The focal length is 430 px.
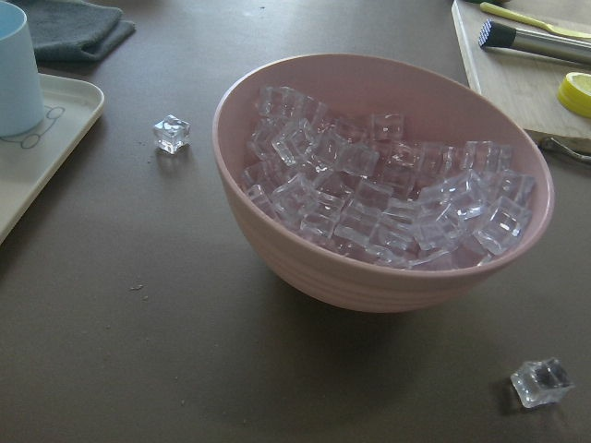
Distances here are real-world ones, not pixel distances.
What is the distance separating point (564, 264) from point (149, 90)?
0.398 metres

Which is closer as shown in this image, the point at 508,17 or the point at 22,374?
the point at 22,374

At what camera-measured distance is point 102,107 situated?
0.380 meters

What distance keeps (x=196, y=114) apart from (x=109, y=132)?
0.079 metres

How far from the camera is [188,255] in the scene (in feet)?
0.976

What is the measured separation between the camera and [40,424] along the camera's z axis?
21.7 centimetres

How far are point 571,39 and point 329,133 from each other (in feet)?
1.403

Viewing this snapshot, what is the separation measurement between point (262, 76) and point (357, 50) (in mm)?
292

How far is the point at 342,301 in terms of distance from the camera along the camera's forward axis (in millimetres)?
221

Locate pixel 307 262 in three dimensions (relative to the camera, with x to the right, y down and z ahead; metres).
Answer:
(0.006, 0.018, 0.200)

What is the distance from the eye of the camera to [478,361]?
0.889ft

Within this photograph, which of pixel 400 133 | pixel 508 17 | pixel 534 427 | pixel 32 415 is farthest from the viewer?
pixel 508 17

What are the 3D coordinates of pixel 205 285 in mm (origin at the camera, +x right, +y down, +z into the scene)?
(-60, 41, 283)

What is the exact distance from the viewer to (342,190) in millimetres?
292

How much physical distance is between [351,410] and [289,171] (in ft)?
0.495

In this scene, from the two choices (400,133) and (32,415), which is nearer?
(32,415)

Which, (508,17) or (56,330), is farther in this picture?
(508,17)

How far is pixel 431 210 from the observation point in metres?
0.273

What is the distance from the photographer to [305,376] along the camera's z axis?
250 millimetres

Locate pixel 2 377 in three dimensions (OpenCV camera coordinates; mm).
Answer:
(-158, 82, 229)

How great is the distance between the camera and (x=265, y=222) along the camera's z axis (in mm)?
201

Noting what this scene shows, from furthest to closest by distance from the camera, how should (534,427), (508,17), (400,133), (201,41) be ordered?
(508,17)
(201,41)
(400,133)
(534,427)

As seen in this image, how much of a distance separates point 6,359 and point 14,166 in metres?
0.160
